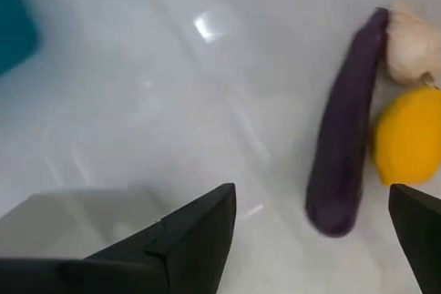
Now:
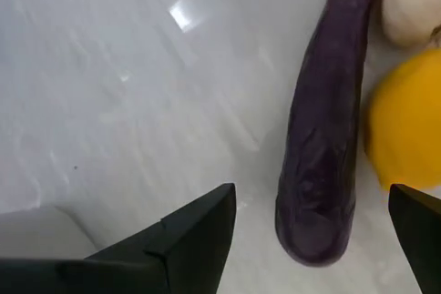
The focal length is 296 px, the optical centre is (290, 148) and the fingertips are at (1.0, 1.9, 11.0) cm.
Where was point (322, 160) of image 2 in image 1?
[339, 164]
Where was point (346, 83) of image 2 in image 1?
[359, 109]
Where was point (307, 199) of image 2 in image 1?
[328, 191]
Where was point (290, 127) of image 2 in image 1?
[318, 140]
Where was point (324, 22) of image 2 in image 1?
[345, 66]
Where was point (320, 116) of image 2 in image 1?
[340, 133]
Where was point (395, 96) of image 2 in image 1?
[394, 120]
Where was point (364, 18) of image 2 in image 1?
[373, 64]
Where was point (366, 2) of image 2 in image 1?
[376, 54]
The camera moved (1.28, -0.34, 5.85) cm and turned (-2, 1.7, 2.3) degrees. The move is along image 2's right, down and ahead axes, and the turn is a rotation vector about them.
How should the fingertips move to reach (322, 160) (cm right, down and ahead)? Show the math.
In image 1: (339, 164)
Lens distortion: small
Without the rotation = (339, 164) rotated by (2, -1.7, -2.3) degrees = (330, 152)
Parallax in x = 330 - 322 = 8 px, too small to triangulate
Depth ~ 13.4 cm
Right of the camera = (x - centre x) * depth / focal length = (322 - 290) * 13.4 / 296 = 1.4 cm
Down from the camera = (y - centre y) * depth / focal length = (160 - 148) * 13.4 / 296 = 0.5 cm
From the fingertips = (right, down, depth) - fingertips = (1.4, 0.5, 13.4) - (1.0, 1.9, 11.0) = (0.4, -1.4, 2.4) cm
If I closed now, would that point be between the fingertips? no
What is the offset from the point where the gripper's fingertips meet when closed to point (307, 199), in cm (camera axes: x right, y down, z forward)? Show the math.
In image 1: (328, 191)
Lens distortion: small
Without the rotation = (328, 191) rotated by (2, -1.7, -2.3) degrees = (320, 179)
Parallax in y = 179 - 199 = -20 px
Pixels from centre = 179 - 148 = 31 px
Depth = (focal length * move down - pixels from centre * move ahead) / parallax = (296 * (-0.34) - 31 * 5.85) / (-20) = (-100.64 - 181.35) / (-20) = -281.99 / (-20) = 14.1 cm
Right of the camera = (x - centre x) * depth / focal length = (307 - 290) * 14.1 / 296 = 0.8 cm
Down from the camera = (y - centre y) * depth / focal length = (199 - 148) * 14.1 / 296 = 2.4 cm
From the fingertips = (right, down, depth) - fingertips = (0.8, 2.4, 14.1) - (1.0, 1.9, 11.0) = (-0.2, 0.5, 3.1) cm
If I closed now, would that point be between the fingertips? no
